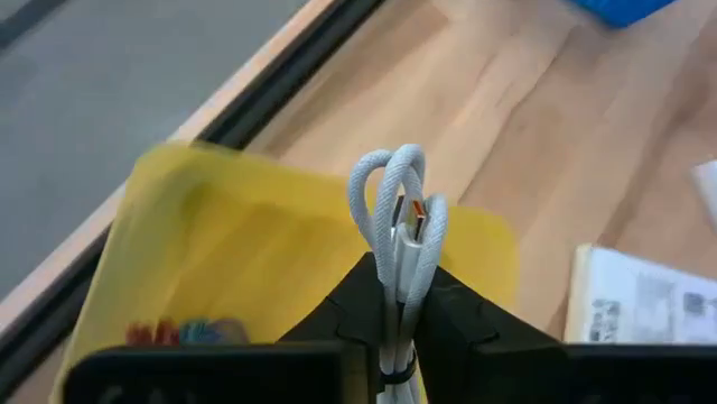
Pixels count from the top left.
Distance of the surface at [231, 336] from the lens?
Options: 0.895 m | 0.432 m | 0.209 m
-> 0.209 m
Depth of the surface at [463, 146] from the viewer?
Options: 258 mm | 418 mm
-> 258 mm
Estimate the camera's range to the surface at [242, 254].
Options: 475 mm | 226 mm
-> 226 mm
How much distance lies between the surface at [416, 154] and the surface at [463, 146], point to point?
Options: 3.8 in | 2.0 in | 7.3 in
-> 7.3 in
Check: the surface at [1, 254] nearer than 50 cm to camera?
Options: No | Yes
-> No
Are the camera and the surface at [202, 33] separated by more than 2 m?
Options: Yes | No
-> No
